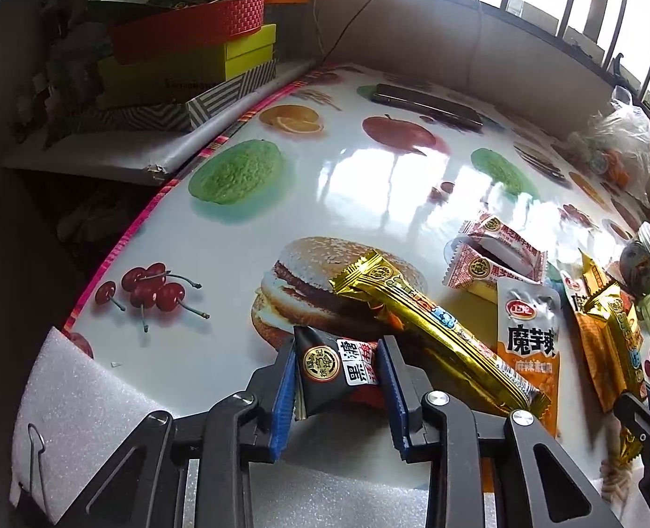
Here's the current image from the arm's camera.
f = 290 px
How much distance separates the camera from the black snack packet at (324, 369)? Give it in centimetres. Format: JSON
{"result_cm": 10}

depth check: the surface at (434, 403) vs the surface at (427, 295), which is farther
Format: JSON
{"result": "surface at (427, 295)"}

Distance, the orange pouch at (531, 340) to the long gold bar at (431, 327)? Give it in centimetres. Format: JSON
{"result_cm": 7}

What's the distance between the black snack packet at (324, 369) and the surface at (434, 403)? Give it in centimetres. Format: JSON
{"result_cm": 4}

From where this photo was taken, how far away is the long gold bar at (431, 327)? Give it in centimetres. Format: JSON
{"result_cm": 12}

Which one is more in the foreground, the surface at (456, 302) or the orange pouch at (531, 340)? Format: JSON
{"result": "orange pouch at (531, 340)"}

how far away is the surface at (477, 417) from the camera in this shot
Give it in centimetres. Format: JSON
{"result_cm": 7}

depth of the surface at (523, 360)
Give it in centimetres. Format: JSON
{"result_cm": 12}

